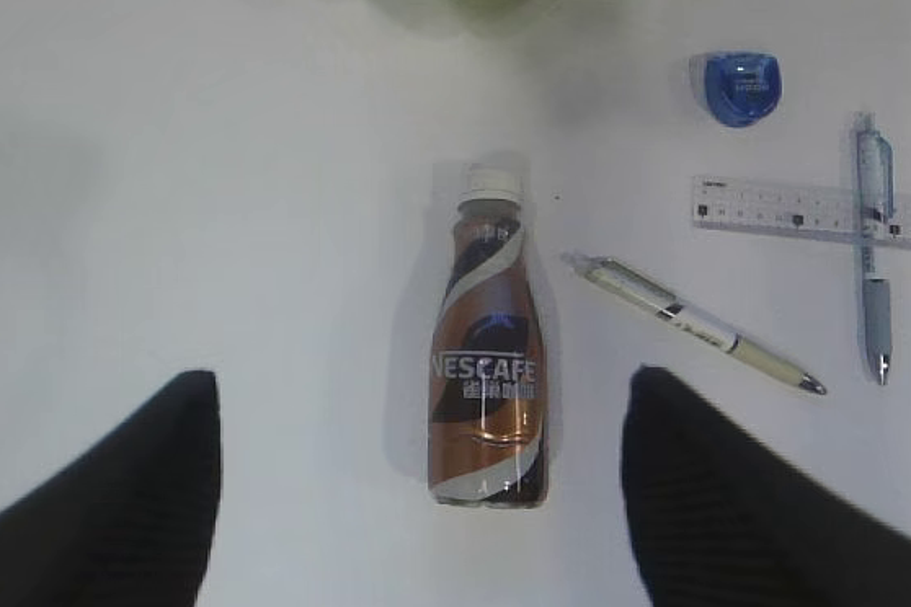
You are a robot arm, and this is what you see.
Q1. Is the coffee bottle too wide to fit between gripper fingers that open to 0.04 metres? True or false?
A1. True.

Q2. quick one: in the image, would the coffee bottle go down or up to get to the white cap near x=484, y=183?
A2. up

